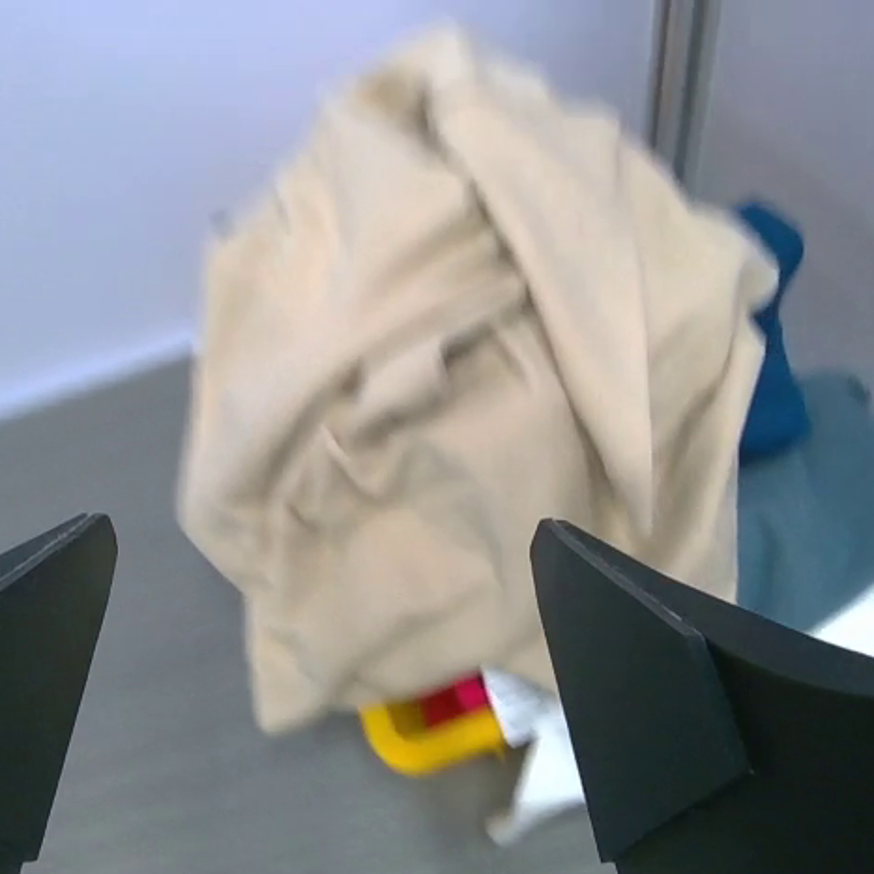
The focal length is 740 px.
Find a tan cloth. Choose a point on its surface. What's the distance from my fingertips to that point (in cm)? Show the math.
Where the fingertips would meet: pixel (316, 536), depth: about 14.9 cm
Tan cloth: pixel (480, 332), depth: about 25.8 cm
Ahead = object depth - fingertip depth = 25.8 - 14.9 = 10.9 cm
Right of the fingertips: about 5.5 cm
Down from the fingertips: about -5.9 cm
Total distance = sqrt(ahead^2 + right^2 + down^2) = sqrt(10.9^2 + 5.5^2 + (-5.9)^2) = 13.6 cm
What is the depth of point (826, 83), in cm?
36.8
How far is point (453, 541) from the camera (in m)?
0.272
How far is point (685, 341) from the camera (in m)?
0.263
